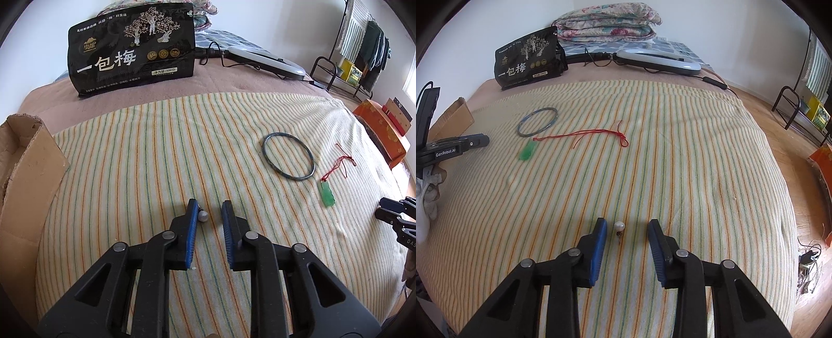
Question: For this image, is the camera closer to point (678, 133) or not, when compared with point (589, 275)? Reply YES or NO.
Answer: NO

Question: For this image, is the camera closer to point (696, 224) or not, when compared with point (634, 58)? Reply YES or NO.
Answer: YES

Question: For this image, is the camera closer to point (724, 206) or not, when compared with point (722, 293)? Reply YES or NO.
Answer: NO

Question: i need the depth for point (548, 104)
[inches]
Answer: Approximately 9.1 in

